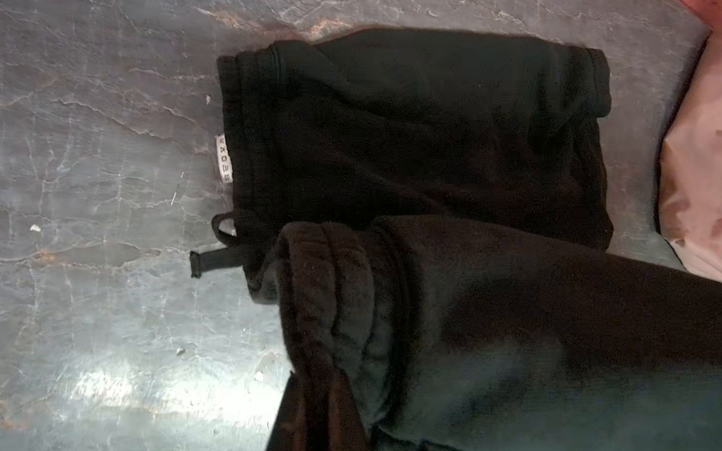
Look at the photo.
Find the distance between the surface at (x=28, y=293) and the camera. Measure in cm. Digits only. 19.8
Find the distance between the surface at (x=560, y=139) and the camera. Measure in cm. Digits only. 40.2
Find the distance between the surface at (x=221, y=48) and the camera. Measure in cm. Digits only. 24.8
Find the distance between the surface at (x=198, y=445) and the camera. Measure in cm. Digits only. 25.2
Find the distance between the surface at (x=376, y=7) and the camera. Measure in cm. Digits only. 31.0
